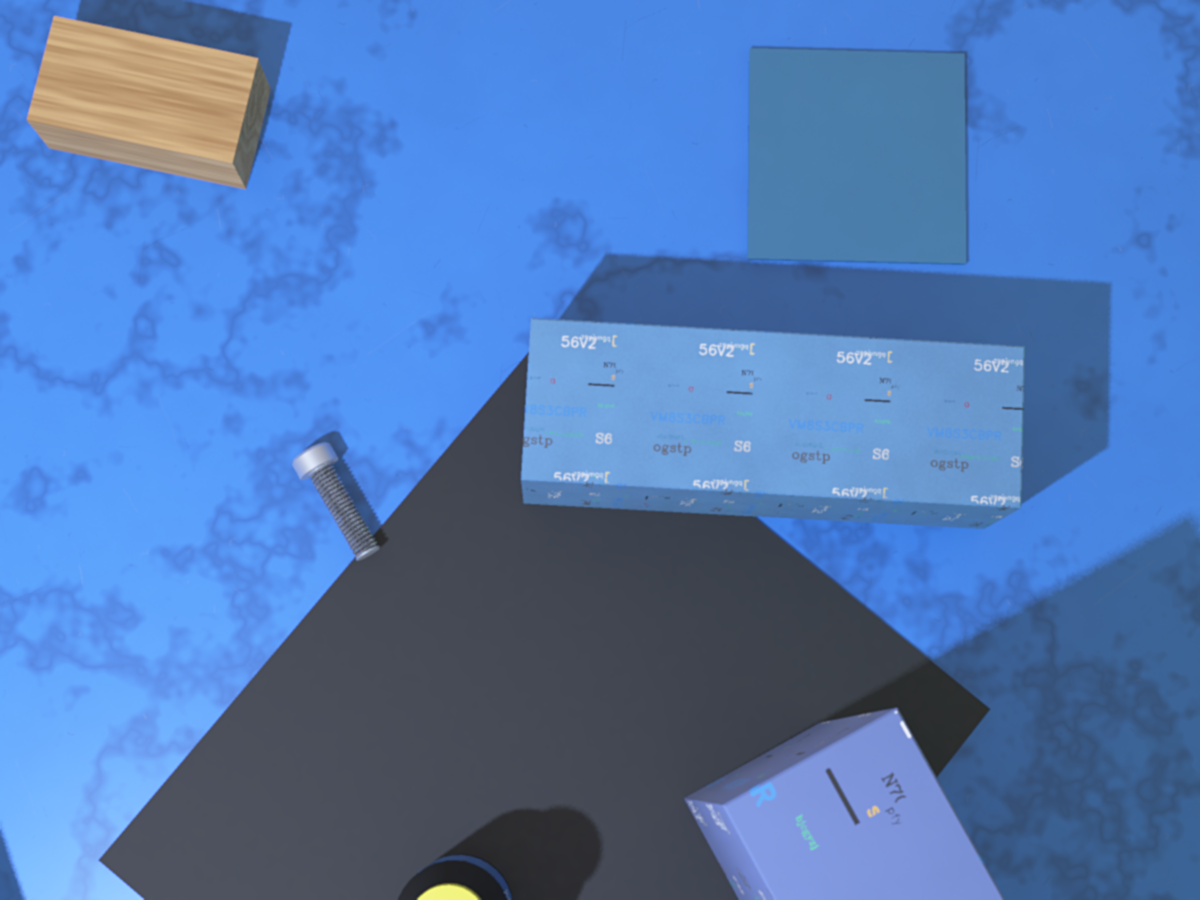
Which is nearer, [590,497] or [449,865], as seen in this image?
[449,865]

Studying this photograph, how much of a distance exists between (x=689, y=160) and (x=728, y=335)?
0.125m

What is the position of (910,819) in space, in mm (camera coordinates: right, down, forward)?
(103, 123, 692)

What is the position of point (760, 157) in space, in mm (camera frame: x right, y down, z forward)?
(72, -132, 940)

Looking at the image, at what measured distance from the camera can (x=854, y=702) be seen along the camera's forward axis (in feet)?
2.966

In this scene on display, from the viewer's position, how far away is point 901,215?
0.937 m

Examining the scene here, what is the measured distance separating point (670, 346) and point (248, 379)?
7.81 inches

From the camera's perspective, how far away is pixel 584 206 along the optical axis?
0.937m

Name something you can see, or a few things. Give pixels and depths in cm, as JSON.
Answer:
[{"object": "tile", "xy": [856, 157], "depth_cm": 94.1}, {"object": "box", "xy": [773, 424], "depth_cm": 84.6}]

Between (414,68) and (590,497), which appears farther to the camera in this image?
(414,68)

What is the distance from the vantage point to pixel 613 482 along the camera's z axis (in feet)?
2.757

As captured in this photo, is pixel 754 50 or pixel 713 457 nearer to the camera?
pixel 713 457

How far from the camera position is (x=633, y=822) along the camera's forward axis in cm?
89.4

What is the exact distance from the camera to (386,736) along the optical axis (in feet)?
2.944

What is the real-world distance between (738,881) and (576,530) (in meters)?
0.174

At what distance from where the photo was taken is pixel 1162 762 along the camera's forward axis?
90.5 centimetres

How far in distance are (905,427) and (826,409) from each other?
1.30 inches

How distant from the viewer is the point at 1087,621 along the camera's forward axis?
2.997 feet
